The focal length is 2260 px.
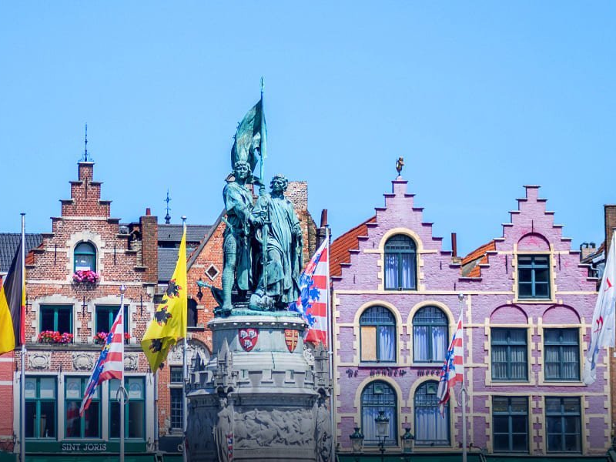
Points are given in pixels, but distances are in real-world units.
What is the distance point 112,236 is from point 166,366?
3.73 metres

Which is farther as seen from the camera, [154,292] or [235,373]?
[154,292]

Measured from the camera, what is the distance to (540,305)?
201 feet

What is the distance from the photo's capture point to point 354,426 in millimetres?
59930

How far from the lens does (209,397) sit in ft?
134

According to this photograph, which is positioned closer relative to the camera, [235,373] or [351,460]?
[235,373]

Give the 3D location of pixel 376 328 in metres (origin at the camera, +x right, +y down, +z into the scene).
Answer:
(1.82, 2.61, 60.63)

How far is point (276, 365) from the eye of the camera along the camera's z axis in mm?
40624

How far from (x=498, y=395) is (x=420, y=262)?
4135mm

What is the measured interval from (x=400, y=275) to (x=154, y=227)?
675cm

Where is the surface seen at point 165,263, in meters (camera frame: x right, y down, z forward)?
(-4.19, 0.97, 66.60)

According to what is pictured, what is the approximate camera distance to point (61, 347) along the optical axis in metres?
59.2

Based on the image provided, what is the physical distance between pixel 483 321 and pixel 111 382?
33.3 feet

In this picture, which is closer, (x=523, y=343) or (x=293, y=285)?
(x=293, y=285)

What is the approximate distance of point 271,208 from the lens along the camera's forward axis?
137ft

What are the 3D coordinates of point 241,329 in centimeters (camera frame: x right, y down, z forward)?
(-120, 177, 4083)

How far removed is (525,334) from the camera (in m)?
61.3

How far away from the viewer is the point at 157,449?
58.6 metres

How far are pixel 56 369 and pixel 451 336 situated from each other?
34.5 feet

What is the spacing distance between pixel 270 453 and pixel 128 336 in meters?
19.3

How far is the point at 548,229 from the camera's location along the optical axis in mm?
61573
